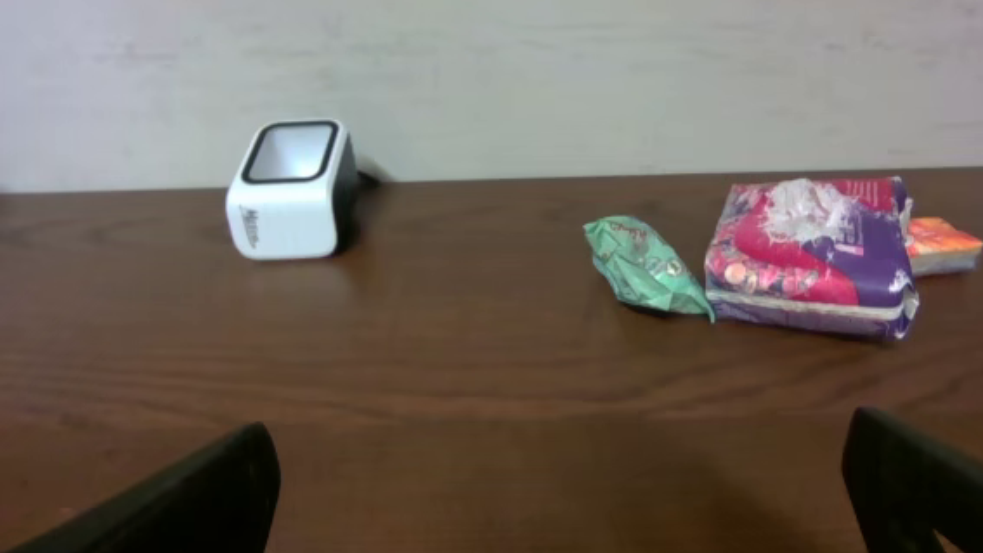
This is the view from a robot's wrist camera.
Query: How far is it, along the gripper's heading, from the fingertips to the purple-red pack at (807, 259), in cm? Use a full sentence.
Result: The fingertips would draw level with the purple-red pack at (807, 259) after a forward move of 25.7 cm.
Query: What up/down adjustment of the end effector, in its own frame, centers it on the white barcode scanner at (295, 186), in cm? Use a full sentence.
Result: The TCP, moving up or down in the gripper's frame to center on the white barcode scanner at (295, 186), needs to go 6.1 cm down.
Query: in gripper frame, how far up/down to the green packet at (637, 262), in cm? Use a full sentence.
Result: The up/down move of the end effector in its own frame that lines it up with the green packet at (637, 262) is 9.4 cm down.
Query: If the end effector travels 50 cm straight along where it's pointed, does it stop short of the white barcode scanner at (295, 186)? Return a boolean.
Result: False
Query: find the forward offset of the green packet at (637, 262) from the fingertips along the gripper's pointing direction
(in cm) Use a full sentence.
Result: In the pointing direction, the distance still to close between the jaws and the green packet at (637, 262) is 29.0 cm.
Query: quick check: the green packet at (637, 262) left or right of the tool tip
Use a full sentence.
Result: Horizontally, the green packet at (637, 262) is offset from the gripper to the right.
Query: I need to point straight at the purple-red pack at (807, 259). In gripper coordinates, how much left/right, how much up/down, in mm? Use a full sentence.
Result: In the end effector's frame, pointing the fingers straight at the purple-red pack at (807, 259) calls for a shift of 163 mm to the right and 76 mm down.
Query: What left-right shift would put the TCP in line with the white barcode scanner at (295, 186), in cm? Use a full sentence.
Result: Measured sideways from the fingers, the position of the white barcode scanner at (295, 186) is 20.8 cm to the left.
